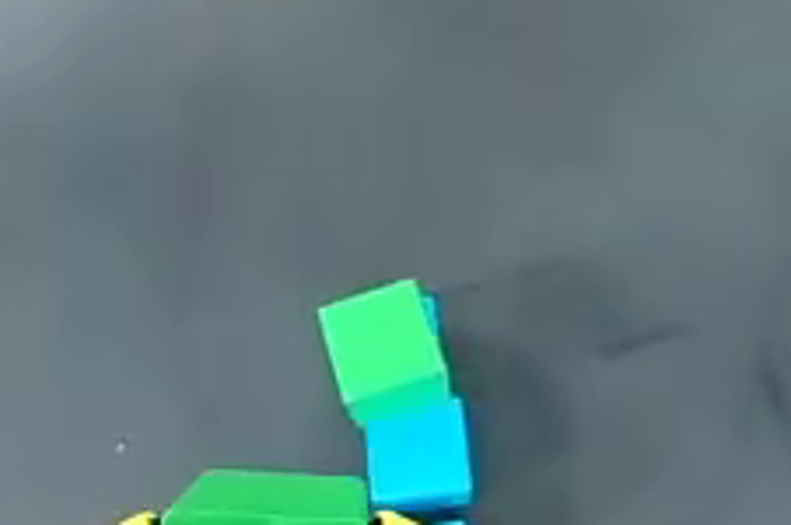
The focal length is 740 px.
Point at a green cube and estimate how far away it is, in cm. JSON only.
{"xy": [390, 369], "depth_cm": 19.8}
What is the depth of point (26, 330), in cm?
30.4
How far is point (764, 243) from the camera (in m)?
0.244
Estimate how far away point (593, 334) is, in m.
0.247
